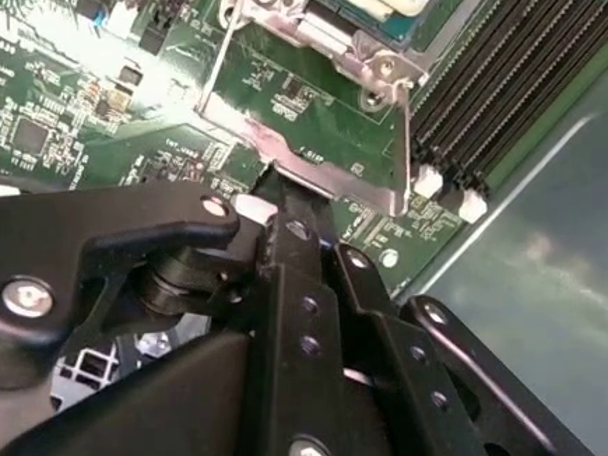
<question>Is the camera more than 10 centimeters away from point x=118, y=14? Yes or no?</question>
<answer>yes</answer>
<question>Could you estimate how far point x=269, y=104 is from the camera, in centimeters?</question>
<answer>19 centimeters</answer>
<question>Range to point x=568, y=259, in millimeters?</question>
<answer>180 millimeters</answer>
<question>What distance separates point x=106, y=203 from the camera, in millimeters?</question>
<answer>94 millimeters</answer>
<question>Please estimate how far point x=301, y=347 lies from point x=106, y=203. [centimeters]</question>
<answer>4 centimeters</answer>
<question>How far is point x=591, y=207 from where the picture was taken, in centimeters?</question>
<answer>18 centimeters</answer>
